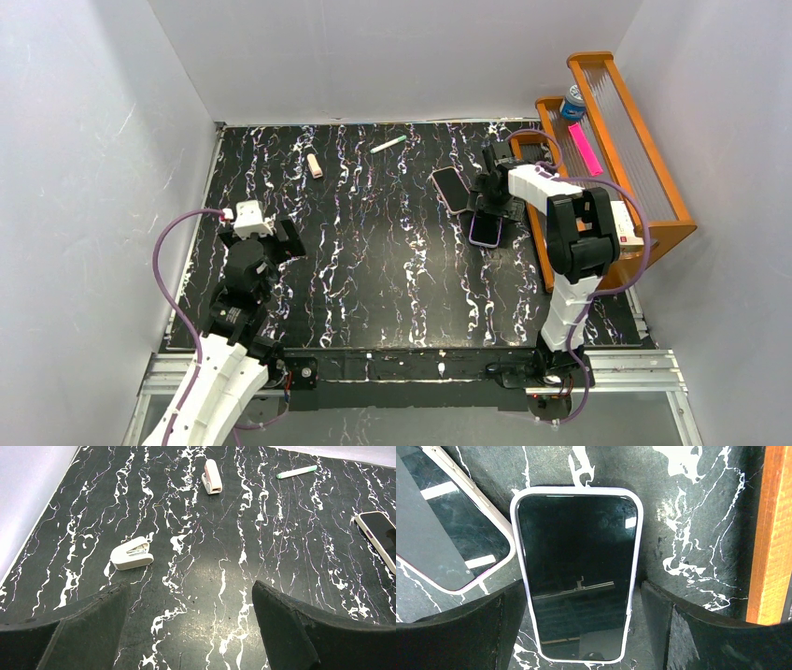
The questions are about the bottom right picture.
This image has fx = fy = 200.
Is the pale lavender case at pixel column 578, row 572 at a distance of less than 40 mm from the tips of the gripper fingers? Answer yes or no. Yes.
